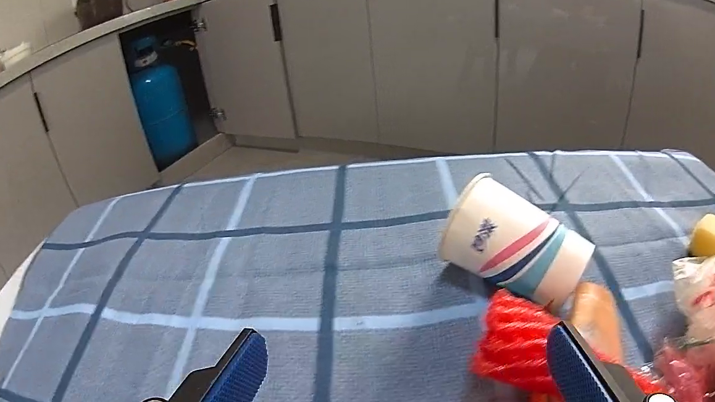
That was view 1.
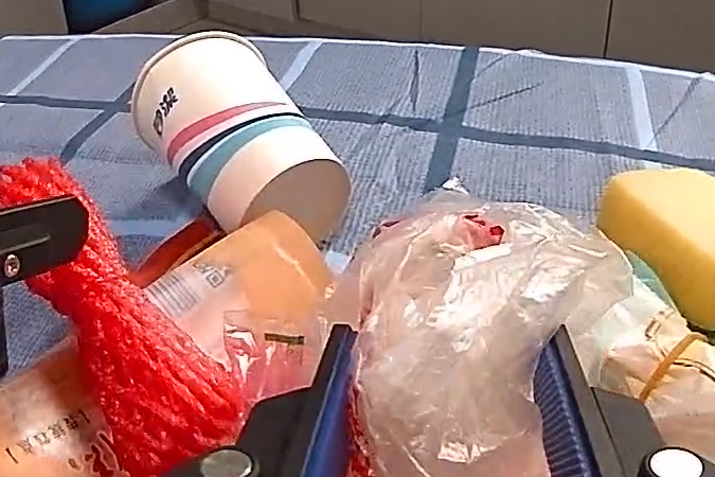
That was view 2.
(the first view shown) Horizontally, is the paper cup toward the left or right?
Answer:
right
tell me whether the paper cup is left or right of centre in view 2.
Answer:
left
